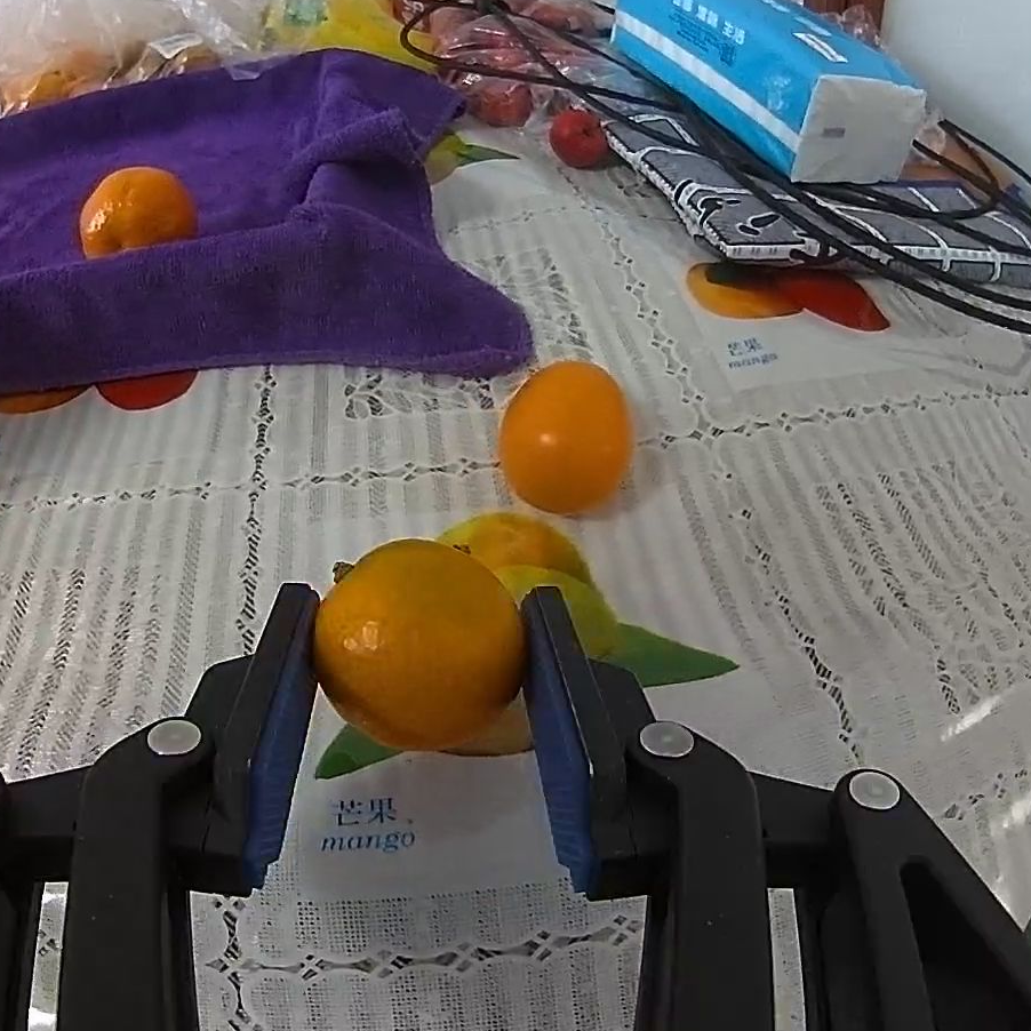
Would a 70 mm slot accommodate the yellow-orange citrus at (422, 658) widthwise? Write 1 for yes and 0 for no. 1
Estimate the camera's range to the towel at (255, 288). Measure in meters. It's 0.202 m away.
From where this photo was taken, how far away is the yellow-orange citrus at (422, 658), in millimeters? 97 mm, roughly.
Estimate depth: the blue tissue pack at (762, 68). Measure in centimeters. Estimated at 24.9 cm.
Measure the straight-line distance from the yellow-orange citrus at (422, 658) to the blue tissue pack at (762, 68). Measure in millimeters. The distance is about 283 mm.
